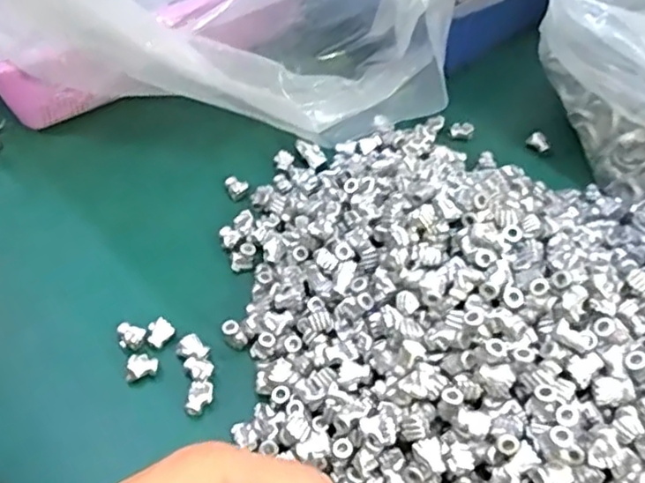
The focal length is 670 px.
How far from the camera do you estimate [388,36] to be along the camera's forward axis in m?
0.522

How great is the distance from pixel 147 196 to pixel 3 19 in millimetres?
143

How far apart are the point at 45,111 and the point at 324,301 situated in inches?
10.34

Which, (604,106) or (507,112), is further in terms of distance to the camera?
(507,112)

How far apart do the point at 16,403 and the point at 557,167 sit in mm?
397

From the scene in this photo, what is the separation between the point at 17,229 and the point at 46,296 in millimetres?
62

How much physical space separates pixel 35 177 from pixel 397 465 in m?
0.318

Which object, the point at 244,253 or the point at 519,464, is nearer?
the point at 519,464

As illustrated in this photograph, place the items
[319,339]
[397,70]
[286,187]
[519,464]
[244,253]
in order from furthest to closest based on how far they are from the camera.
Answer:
1. [397,70]
2. [286,187]
3. [244,253]
4. [319,339]
5. [519,464]

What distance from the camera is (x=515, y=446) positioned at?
1.006 feet

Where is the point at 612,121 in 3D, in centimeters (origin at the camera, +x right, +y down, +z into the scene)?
(19.4, -8.1, 45.9)

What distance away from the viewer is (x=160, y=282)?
1.371ft

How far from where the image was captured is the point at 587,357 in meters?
0.324

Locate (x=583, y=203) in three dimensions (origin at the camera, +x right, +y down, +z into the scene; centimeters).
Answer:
(17.7, -2.6, 46.5)

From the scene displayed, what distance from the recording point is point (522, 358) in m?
0.324

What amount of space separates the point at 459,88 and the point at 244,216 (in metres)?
0.235

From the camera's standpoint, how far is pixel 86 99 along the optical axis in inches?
19.77

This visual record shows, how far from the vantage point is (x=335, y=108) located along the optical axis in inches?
20.44

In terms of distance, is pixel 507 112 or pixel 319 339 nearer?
pixel 319 339

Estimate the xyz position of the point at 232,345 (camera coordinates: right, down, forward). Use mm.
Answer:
(-53, 61, 389)

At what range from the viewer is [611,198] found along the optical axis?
0.465 metres

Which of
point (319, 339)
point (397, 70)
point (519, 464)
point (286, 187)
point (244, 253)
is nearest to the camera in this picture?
point (519, 464)

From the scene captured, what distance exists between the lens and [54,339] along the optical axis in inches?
15.01
